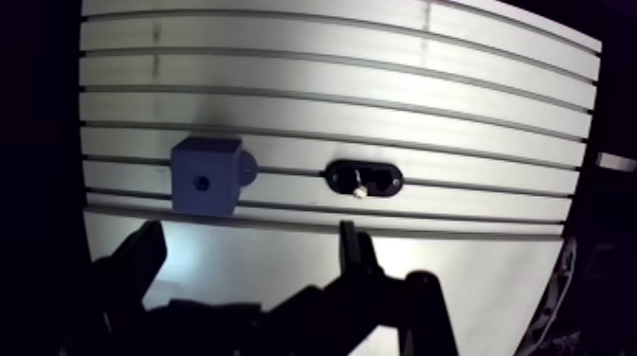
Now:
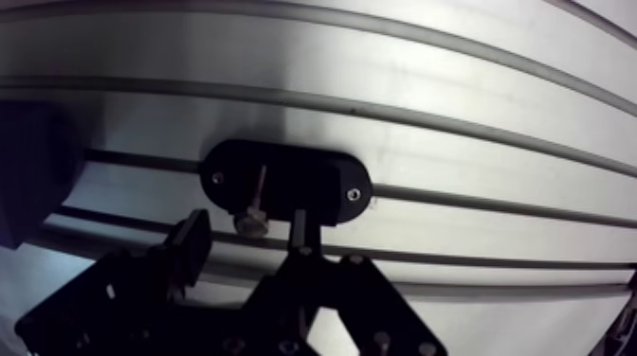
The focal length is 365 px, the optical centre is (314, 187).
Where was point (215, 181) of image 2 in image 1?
[334, 179]
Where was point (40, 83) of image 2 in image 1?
[228, 130]
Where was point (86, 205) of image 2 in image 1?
[252, 198]
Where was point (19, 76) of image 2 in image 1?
[212, 125]
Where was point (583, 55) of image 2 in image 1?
[500, 107]
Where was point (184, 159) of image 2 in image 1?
[317, 169]
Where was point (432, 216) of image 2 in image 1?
[432, 192]
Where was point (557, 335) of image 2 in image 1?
[518, 268]
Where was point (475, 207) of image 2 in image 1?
[452, 187]
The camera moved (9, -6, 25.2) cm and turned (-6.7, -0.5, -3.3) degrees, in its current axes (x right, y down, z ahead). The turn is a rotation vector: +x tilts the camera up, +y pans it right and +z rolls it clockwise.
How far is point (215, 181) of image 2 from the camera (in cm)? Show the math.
In image 1: (334, 179)
Lens distortion: small
With the camera's turn undone = (334, 179) rotated by (6.7, 0.5, 3.3) degrees = (339, 137)
Parallax in x = 339 − 215 = 124 px
Pixels from centre = 339 − 314 = 25 px
Depth = (focal length × move right − pixels from centre × move ahead) / parallax = (365 × 9 − 25 × 25.2) / 124 = (3285 − 630) / 124 = 2655 / 124 = 21.4 cm
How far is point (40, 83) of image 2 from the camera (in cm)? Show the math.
In image 1: (228, 130)
Lens distortion: too large to triangulate
Depth ≈ 19.2 cm
